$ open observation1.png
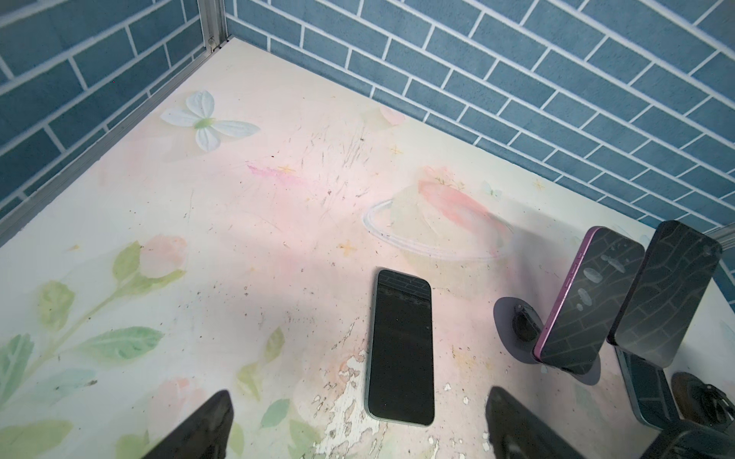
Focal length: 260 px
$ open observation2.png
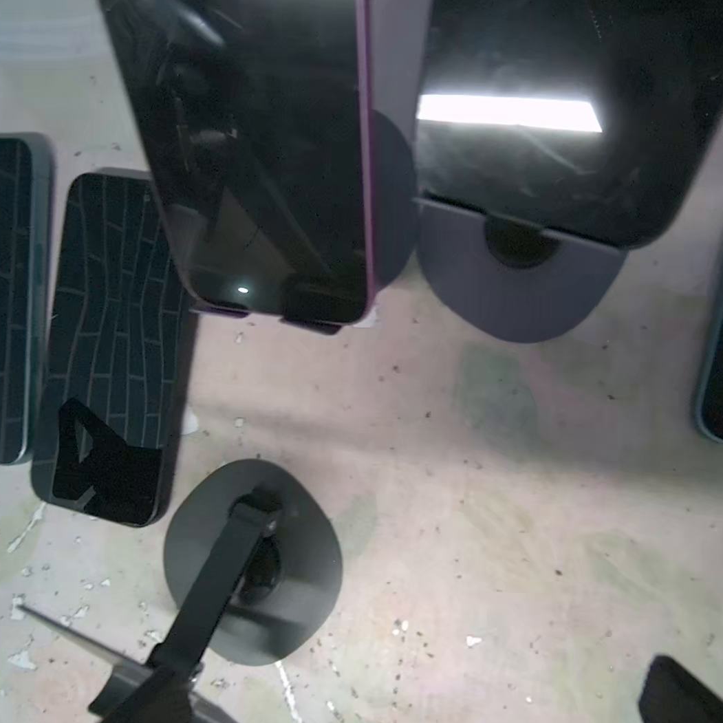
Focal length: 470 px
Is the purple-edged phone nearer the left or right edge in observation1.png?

right

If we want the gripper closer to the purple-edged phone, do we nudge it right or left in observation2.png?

left

